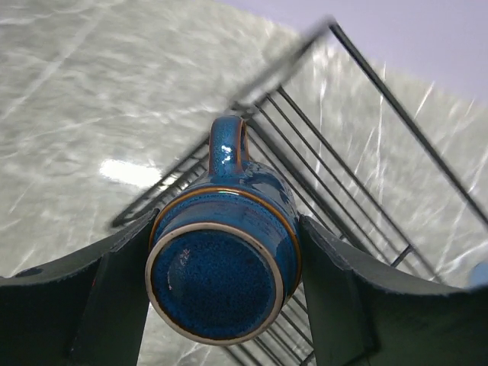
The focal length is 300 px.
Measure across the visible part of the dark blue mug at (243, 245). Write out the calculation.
Real size ~ 6.1 cm
Edge pixels: (170, 201), (300, 279)
Apparent size = sqrt((300 - 170)**2 + (279 - 201)**2) = 152 px
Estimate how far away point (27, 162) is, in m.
0.363
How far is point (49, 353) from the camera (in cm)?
6.9
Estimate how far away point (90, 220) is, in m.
0.374
